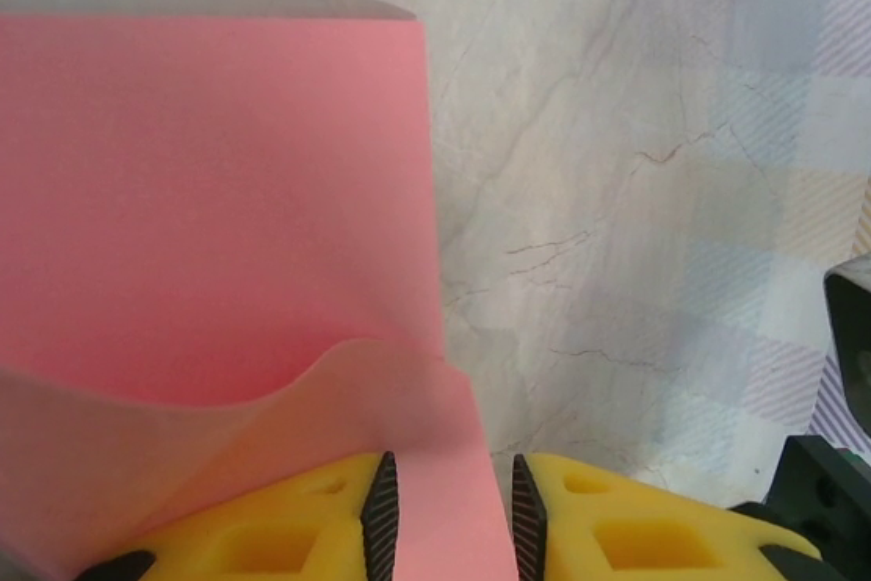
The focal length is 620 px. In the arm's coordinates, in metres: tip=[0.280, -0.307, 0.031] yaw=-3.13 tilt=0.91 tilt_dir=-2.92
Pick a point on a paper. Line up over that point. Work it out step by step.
Paper: at (191, 220)
Spot straight below the gripper: (400, 458)
Gap right in the picture ≈ -0.028 m
Gap up in the picture ≈ 0.044 m
Picture right, in the arm's axes = (cos(yaw), sin(yaw)) = (cos(-3.13), sin(-3.13)) = (-1.000, -0.012)
Picture up, in the arm's axes = (-sin(yaw), cos(yaw)) = (0.012, -1.000)
Move = gap right × picture right + gap up × picture up = -0.028 × (-1.000, -0.012) + 0.044 × (0.012, -1.000) = (0.029, -0.044) m
Target = tip + move = (0.280, -0.307) + (0.029, -0.044) = (0.309, -0.351) m
Length of the move = √(0.029² + (-0.044)²) = 0.053 m
Lined up before the move (within 0.02 m)? 0.053 ≥ 0.02, so no
